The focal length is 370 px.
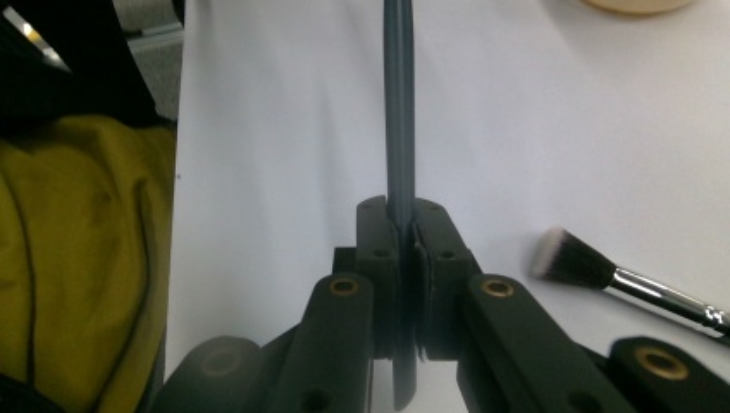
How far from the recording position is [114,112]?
13.35 inches

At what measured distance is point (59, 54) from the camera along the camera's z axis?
14.19 inches

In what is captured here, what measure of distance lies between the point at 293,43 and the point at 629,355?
25.9 cm

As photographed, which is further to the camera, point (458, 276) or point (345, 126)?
point (345, 126)

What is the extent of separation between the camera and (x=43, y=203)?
257 mm

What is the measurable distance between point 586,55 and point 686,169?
9.0cm

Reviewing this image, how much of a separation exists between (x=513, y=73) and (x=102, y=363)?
0.313 meters

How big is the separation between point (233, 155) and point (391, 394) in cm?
15.6

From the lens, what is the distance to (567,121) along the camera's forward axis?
0.213m

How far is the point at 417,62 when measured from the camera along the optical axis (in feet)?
0.793

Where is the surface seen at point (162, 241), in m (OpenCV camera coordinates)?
(-0.142, 0.025, 0.263)

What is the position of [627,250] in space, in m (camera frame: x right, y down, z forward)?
(0.128, 0.021, 0.180)

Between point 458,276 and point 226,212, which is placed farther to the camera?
point 226,212

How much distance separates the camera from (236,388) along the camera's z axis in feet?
0.168

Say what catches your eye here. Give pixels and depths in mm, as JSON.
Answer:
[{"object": "pencil", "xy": [398, 104], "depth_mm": 87}, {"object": "brush", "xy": [603, 276], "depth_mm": 164}]

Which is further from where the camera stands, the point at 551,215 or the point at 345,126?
the point at 345,126

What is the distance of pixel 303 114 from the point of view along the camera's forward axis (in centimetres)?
23.1

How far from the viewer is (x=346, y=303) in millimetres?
67
